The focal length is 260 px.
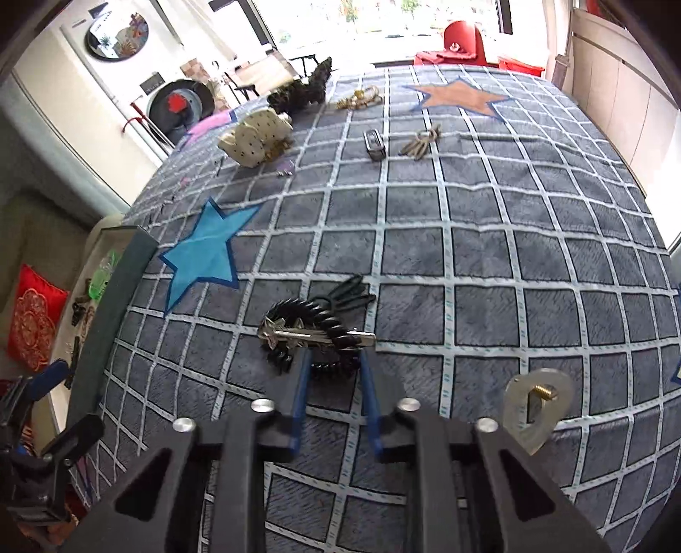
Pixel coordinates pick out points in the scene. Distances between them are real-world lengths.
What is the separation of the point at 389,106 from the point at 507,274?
9.48 inches

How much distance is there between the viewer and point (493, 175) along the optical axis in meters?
0.16

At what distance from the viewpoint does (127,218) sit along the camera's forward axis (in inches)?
14.20

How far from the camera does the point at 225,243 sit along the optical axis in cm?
20.8

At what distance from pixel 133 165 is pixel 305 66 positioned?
121.7 centimetres

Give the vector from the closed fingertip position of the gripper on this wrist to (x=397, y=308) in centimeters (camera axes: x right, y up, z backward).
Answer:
(3.4, 2.7, -0.9)

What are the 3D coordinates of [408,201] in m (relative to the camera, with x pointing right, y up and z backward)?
(0.053, 0.062, -0.170)

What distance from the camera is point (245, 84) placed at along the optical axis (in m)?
1.16

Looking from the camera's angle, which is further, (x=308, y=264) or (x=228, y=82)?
(x=228, y=82)

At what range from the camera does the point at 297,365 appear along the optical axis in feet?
0.33

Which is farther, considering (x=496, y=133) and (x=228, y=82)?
(x=228, y=82)

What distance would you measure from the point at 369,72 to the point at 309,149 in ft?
0.89

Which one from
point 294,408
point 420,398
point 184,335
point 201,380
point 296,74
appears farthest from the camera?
point 296,74

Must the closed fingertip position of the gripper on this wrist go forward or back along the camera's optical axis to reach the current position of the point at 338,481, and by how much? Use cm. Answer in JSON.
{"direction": "back", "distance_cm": 2.3}

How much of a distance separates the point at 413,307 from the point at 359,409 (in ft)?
0.20

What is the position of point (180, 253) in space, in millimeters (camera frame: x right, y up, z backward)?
(-153, 37, -229)

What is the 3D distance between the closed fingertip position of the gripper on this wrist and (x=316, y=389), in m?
0.02

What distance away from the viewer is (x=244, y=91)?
1.10m

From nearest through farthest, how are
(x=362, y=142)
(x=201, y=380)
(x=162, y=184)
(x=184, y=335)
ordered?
(x=201, y=380)
(x=184, y=335)
(x=362, y=142)
(x=162, y=184)

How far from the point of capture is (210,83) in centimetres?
122.9

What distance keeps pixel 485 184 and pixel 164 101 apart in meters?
1.85

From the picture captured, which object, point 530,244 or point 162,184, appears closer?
point 530,244

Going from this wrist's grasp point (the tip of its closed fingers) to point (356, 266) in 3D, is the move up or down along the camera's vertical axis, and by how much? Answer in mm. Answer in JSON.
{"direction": "up", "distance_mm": 51}

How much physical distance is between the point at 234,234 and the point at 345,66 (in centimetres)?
196.0

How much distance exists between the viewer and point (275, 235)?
0.19 m

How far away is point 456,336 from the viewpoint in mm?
122

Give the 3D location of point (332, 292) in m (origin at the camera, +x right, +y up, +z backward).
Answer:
(0.000, -0.001, -0.155)
